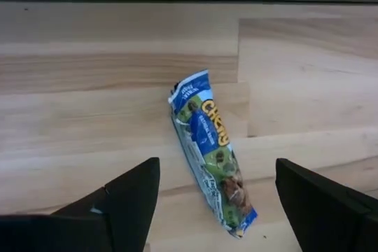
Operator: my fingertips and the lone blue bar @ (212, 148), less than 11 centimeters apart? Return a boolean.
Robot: true
